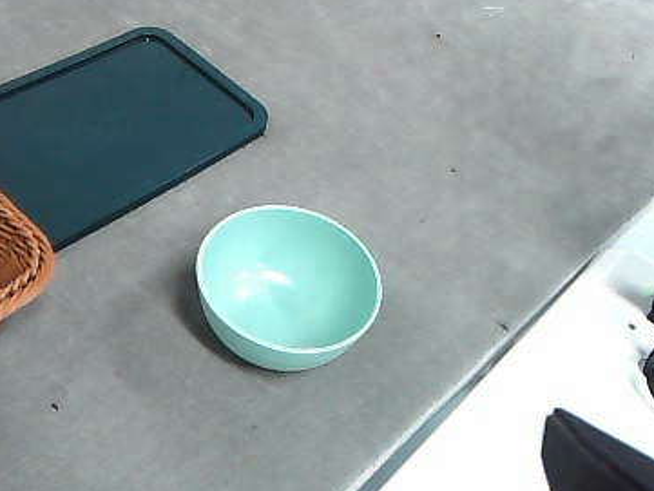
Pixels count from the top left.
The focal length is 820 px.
### Depth estimate for the flat dark plate at (102, 129), please.
A. 373 mm B. 125 mm C. 216 mm D. 646 mm
D

### How far do you reckon the bowl at (288, 285) is from the flat dark plate at (102, 129)?
A. 208 mm B. 357 mm C. 121 mm D. 614 mm
A

### Does pixel (232, 319) fall at a range of less than 200 mm from the camera?
A. No B. Yes
A

### Does pixel (557, 84) appear closer to the camera than the bowl at (288, 285) in this picture?
A. Yes B. No
B

### If you measured straight from pixel (644, 113) to pixel (557, 84) with a ruler, what would you get?
A. 87 mm B. 45 mm
A

### In terms of distance to the camera, which is greater: pixel (303, 310) or pixel (546, 87)?
A. pixel (303, 310) B. pixel (546, 87)
B

### Pixel (642, 162) — depth?
A. 788 mm B. 520 mm C. 226 mm D. 343 mm
A

